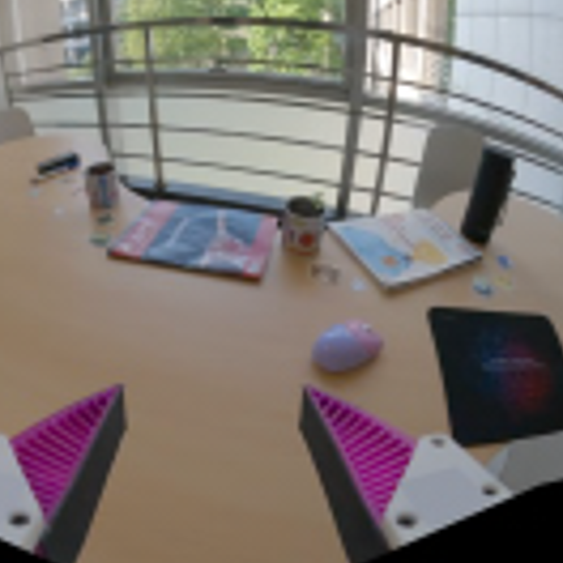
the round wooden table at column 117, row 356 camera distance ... 44.1 centimeters
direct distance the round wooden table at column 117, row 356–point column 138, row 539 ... 24.4 centimeters
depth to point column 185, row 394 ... 41.3 centimeters
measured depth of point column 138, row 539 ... 27.1 centimeters
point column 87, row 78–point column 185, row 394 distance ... 229.4 centimeters
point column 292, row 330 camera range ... 51.0 centimeters
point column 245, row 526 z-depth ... 30.2 centimeters
